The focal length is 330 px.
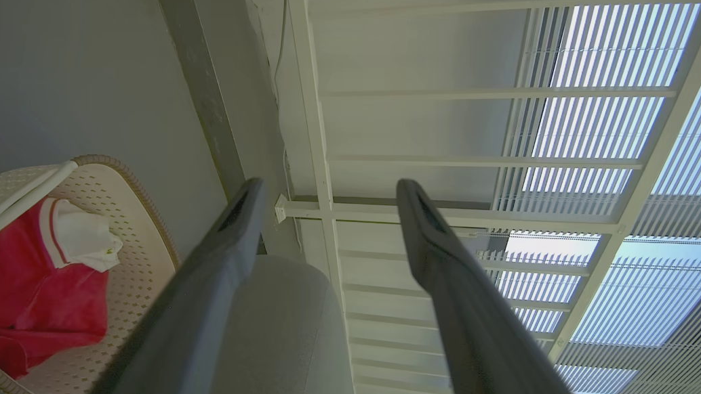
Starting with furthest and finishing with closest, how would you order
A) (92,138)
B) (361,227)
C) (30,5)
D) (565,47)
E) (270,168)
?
(361,227) → (270,168) → (565,47) → (92,138) → (30,5)

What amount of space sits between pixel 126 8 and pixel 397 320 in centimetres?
133.8

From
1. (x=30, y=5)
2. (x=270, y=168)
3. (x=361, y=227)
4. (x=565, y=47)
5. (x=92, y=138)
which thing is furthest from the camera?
(x=361, y=227)

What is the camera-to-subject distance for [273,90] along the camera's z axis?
983 millimetres

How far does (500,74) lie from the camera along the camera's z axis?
0.936 m

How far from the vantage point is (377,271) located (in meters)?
1.254

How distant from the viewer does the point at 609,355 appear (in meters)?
1.505

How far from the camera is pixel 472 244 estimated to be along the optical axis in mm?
1123

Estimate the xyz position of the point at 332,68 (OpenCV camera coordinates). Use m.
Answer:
(-0.054, -0.394, 0.983)

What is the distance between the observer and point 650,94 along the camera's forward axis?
757mm

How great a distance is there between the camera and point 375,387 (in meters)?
1.716

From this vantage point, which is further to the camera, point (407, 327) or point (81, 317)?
point (407, 327)

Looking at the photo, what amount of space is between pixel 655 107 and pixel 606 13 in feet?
0.825

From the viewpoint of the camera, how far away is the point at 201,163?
74.2cm

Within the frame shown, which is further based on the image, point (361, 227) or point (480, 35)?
point (361, 227)

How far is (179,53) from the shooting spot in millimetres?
627

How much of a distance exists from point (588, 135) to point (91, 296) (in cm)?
106.8

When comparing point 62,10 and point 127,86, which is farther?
point 127,86

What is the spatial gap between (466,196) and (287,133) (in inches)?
24.66

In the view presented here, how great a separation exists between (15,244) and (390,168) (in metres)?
0.969

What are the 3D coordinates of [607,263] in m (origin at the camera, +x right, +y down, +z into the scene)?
(0.733, 0.188, 1.008)

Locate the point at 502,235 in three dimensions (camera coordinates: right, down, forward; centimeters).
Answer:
(47.6, 12.1, 110.2)

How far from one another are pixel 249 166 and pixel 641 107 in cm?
96.2
